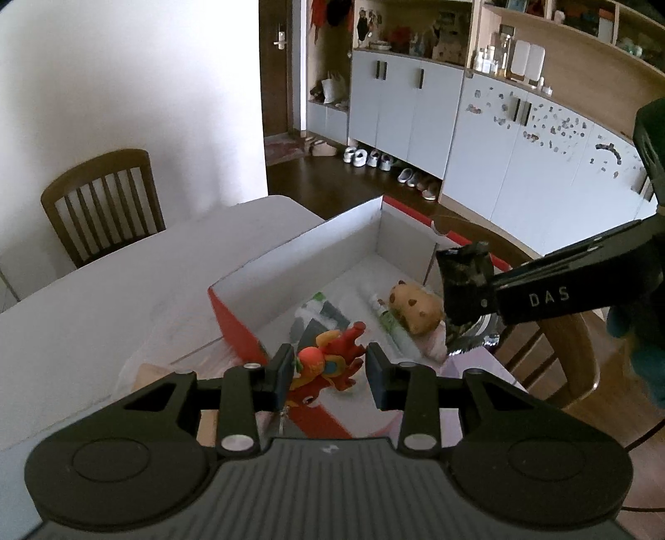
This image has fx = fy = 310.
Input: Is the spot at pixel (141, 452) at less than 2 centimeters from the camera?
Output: no
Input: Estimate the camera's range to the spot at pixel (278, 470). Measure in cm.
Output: 4.9
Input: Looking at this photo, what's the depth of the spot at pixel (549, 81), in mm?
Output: 1198
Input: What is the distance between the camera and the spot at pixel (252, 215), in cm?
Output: 56.6
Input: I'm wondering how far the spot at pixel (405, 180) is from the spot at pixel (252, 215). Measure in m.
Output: 1.875
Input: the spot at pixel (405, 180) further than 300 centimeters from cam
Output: no
